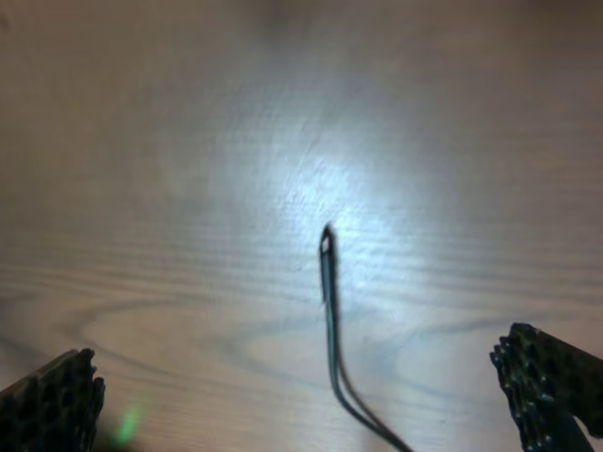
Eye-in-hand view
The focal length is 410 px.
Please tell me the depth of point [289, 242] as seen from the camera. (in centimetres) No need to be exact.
The camera is 21 cm from point [289, 242].
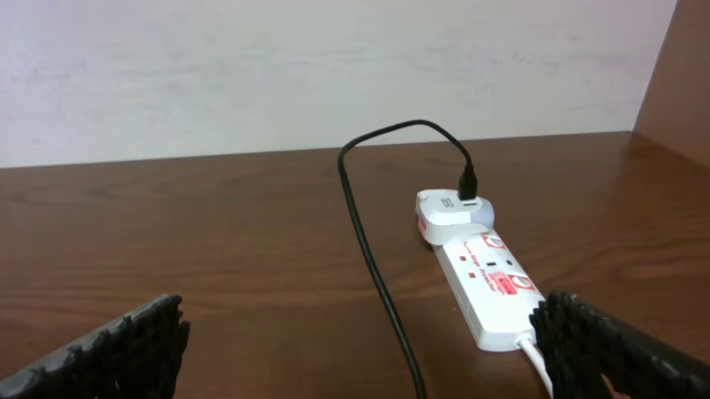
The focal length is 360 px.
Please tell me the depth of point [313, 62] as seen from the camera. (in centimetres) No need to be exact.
The camera is 55 cm from point [313, 62].
